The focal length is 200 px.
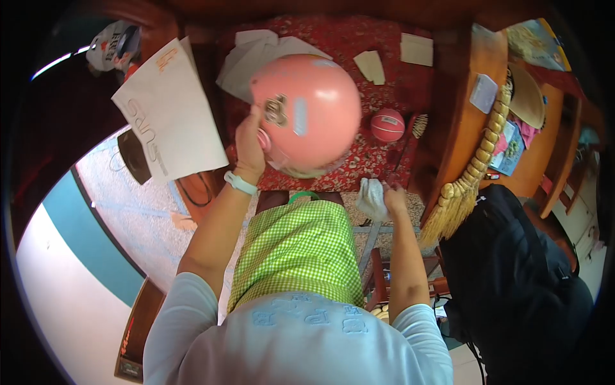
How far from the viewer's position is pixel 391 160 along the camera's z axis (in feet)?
1.86

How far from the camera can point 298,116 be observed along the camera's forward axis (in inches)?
10.61

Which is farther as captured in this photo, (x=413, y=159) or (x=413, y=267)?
(x=413, y=159)

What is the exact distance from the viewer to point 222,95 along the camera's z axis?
0.45 metres

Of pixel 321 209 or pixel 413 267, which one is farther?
pixel 321 209

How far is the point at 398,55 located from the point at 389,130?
0.21 metres

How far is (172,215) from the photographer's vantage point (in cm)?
149.2

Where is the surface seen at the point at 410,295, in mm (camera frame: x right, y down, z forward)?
(184, 186, 301)

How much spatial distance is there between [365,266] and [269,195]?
137.8cm

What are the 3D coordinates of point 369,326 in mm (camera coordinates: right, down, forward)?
(81, 184, 223)

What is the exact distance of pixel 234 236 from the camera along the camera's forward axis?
331 mm

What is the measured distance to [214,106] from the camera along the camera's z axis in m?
0.48

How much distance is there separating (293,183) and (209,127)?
0.35 metres

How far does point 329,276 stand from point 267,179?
1.185ft

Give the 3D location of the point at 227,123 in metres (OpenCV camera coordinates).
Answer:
(-0.247, -0.210, 0.515)

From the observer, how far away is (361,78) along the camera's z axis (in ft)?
1.41

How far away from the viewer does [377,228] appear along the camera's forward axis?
1396 mm

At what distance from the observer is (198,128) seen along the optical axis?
343 millimetres

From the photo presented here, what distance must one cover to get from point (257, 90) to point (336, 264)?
0.44 meters

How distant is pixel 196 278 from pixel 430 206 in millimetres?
523
